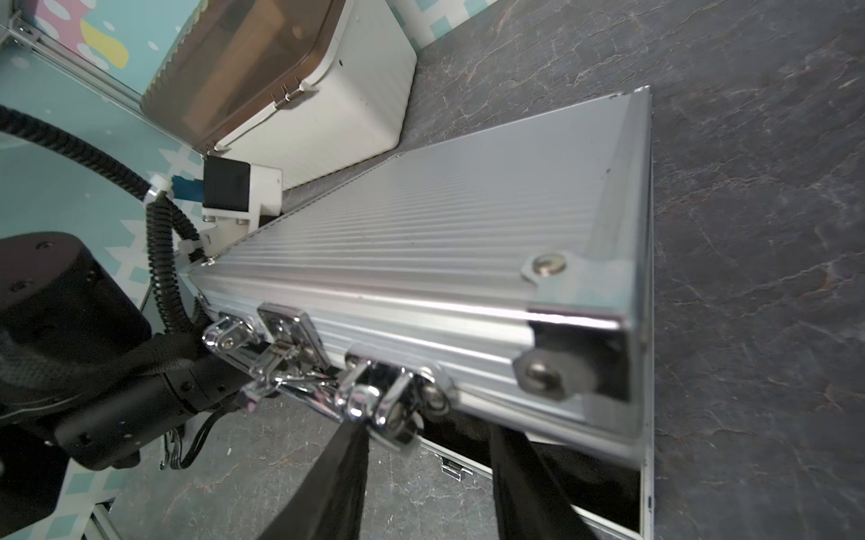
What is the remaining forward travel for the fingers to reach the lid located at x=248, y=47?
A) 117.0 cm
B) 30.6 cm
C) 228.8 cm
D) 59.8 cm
B

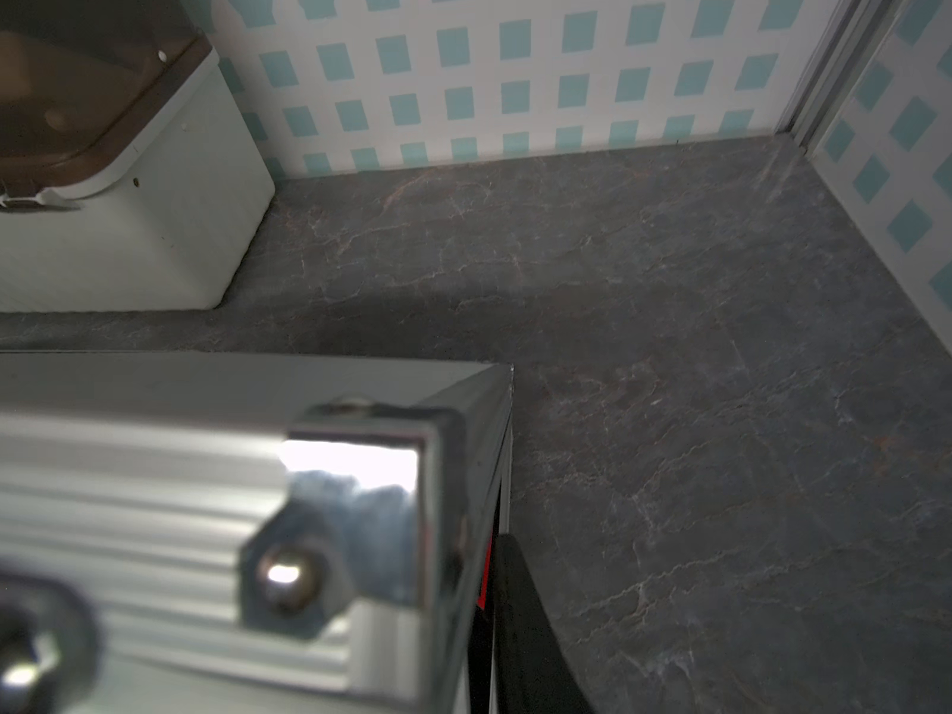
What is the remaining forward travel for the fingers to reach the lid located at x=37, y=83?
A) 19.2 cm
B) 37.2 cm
A

